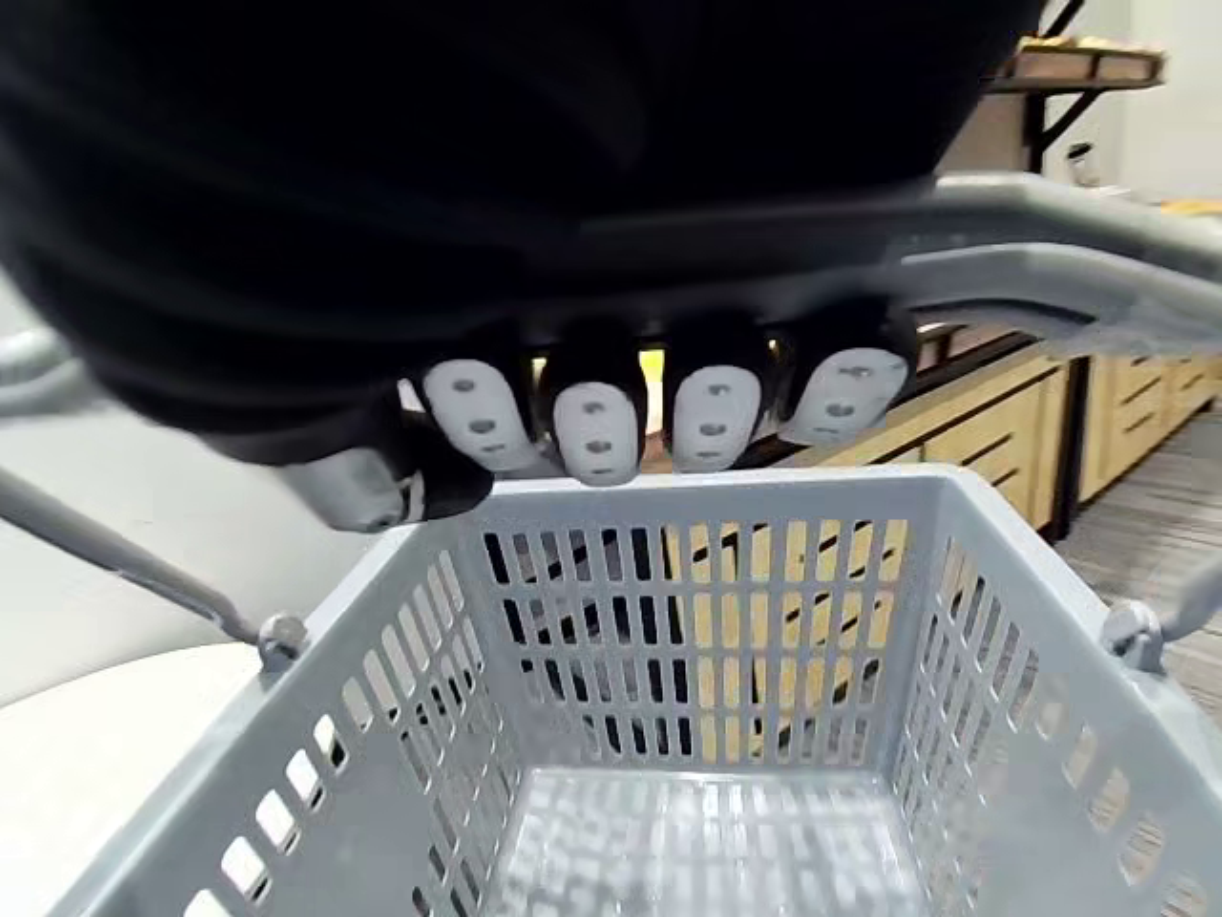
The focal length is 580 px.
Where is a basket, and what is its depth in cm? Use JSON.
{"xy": [770, 692], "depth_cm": 31.4}
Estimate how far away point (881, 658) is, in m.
0.293
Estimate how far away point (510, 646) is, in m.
0.318
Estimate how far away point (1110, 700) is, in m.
0.128
